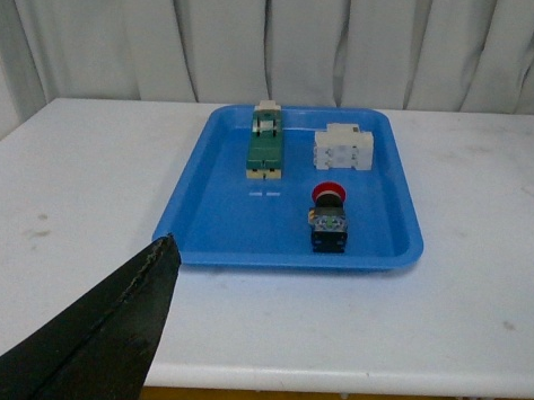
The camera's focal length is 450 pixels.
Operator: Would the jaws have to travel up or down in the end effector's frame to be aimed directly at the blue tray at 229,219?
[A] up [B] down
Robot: B
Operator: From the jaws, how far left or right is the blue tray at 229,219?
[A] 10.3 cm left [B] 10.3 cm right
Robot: A
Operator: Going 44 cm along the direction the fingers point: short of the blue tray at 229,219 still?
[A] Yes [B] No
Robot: B
